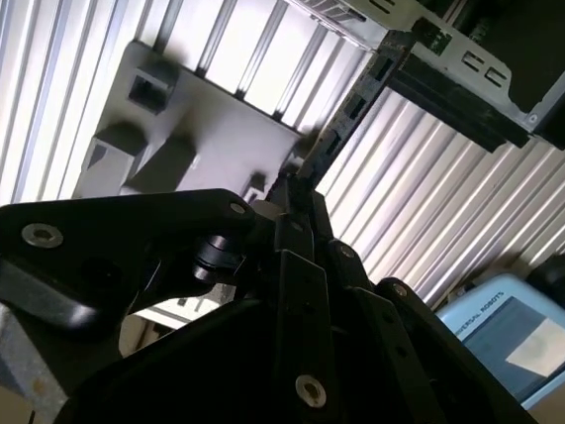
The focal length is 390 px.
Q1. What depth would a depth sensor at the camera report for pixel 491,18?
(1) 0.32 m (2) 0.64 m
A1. (1)

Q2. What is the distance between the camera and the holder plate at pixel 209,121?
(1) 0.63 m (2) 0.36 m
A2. (2)

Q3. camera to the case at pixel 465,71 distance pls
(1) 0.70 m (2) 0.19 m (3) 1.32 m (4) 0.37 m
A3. (2)

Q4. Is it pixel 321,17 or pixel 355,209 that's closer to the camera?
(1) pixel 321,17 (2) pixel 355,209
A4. (1)

